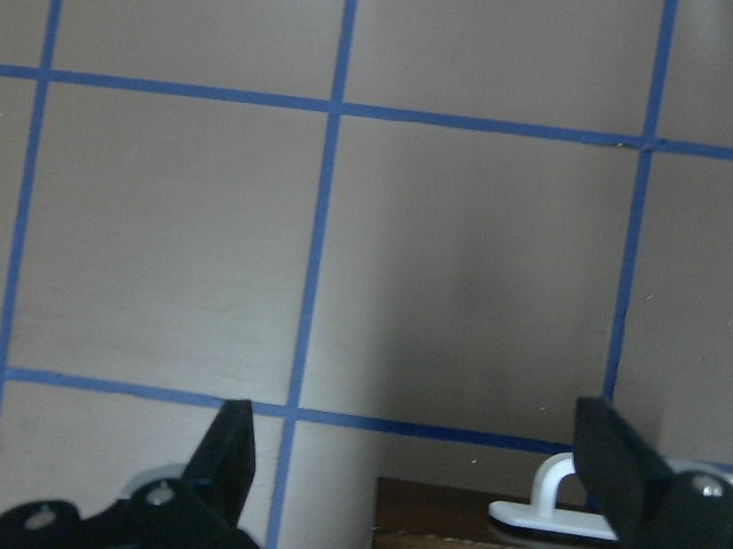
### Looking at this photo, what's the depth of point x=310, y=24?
424 mm

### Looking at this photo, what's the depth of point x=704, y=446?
408 mm

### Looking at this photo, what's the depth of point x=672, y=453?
409 mm

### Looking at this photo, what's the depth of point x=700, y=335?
410 mm

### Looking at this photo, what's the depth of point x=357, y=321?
419 mm

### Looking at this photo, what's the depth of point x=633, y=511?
108 mm

